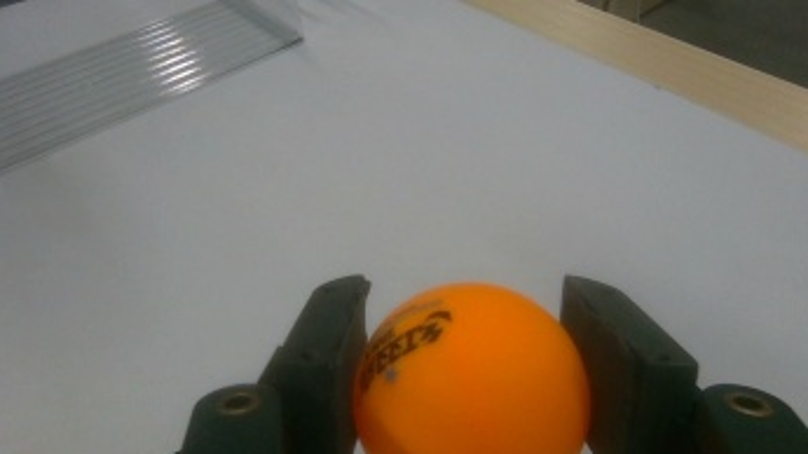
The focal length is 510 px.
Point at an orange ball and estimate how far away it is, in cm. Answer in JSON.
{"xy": [471, 403], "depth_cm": 6.8}
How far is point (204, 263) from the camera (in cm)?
21.7
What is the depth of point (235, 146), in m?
0.264
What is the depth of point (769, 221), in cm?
22.3
